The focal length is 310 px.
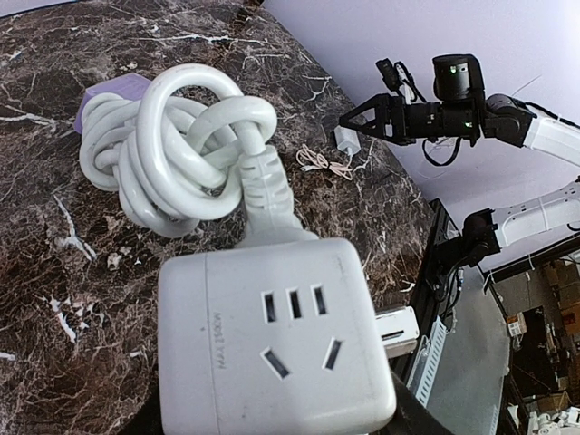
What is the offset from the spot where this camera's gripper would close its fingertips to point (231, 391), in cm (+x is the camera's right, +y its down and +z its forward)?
(-1.4, -1.5, -2.9)

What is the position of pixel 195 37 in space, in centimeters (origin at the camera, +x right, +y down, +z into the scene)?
(-14.2, -29.5, 43.5)

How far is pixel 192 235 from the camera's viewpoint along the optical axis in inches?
11.86

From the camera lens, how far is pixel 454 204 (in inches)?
29.29

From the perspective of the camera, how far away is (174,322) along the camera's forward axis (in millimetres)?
72

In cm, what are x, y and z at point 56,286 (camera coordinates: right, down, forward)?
(-18.3, 5.6, 20.3)

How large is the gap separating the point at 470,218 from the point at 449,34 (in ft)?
1.33

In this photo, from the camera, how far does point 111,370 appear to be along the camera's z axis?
0.668 ft

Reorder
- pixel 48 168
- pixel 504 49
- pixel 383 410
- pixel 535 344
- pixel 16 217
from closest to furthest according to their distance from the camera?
pixel 383 410
pixel 16 217
pixel 48 168
pixel 504 49
pixel 535 344

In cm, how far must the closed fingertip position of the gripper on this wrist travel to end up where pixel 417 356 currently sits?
43.7

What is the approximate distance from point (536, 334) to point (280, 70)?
376.4 centimetres

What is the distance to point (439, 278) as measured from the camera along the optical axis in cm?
55.0

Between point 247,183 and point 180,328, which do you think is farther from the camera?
point 247,183

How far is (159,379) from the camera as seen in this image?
0.07 metres

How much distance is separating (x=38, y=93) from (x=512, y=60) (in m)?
0.83

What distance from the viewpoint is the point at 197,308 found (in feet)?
0.24

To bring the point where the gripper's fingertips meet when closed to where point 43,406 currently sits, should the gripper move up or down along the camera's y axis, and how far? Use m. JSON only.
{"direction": "down", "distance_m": 0.088}

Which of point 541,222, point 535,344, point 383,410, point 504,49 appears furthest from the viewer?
point 535,344

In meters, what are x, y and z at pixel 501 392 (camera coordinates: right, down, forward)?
(0.590, 0.468, 0.597)

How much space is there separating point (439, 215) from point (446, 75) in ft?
1.42

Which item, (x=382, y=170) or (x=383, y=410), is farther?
(x=382, y=170)

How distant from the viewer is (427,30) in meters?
0.56

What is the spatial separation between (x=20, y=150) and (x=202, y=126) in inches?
10.15

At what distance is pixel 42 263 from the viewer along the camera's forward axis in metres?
0.20

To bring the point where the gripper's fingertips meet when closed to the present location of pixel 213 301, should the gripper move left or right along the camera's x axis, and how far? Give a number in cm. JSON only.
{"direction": "left", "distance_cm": 2.0}

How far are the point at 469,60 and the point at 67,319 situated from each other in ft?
1.78
